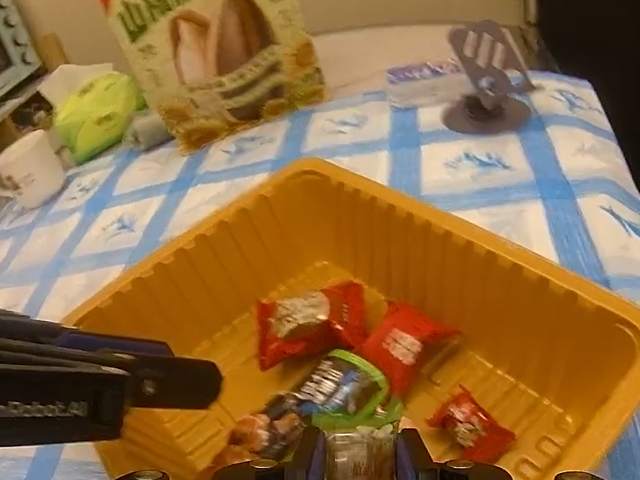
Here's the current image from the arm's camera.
From what you can see on screen, is the red pack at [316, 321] up or down from the small red candy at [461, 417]?
up
Imagine someone sliding the red pack over to the small red candy. Right or left, in the image?
right
For a robot that picked up the small red candy, which way would it carry it to reach the orange plastic tray at [559, 356], left or right in the frame?
right
Is the width of the red pack too great for fingers that open to 2 cm?
Yes.
